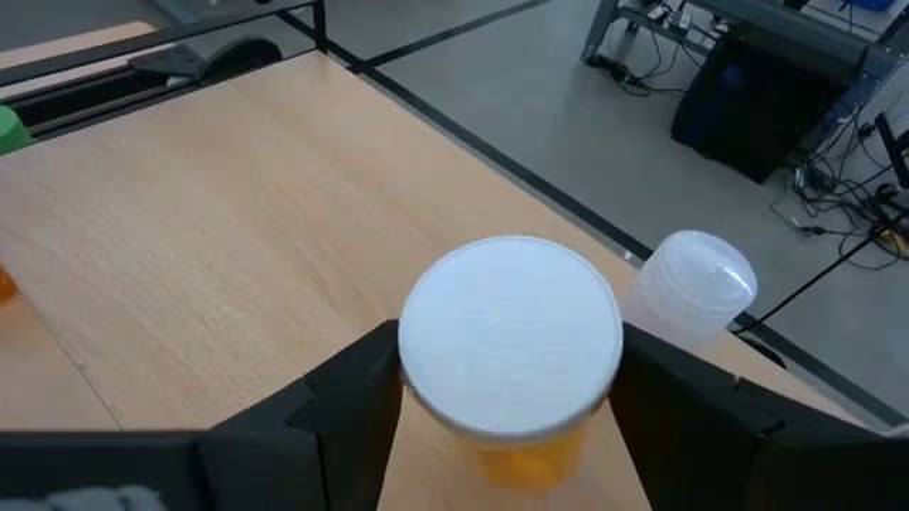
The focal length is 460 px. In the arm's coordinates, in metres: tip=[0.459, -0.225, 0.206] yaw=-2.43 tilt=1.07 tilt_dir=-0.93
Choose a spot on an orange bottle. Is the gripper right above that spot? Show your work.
Orange bottle: at (514, 372)
Spot straight below the gripper: (502, 336)
Gap right in the image ~ -0.002 m
Gap up in the image ~ -0.017 m
Image right, in the arm's axes = (cos(yaw), sin(yaw)) = (cos(-2.43), sin(-2.43)) = (-0.757, -0.653)
Image up, in the arm's axes = (-sin(yaw), cos(yaw)) = (0.653, -0.757)
Move = gap right * image right + gap up * image up = -0.002 * (-0.757, -0.653) + (-0.017) * (0.653, -0.757) = (-0.010, 0.014) m
New position = tip + move = (0.459, -0.225) + (-0.010, 0.014) = (0.449, -0.211) m
Length of the move = sqrt((-0.010)**2 + 0.014**2) = 0.017 m
Lined up (within 0.02 m)? 0.017 < 0.02, so yes
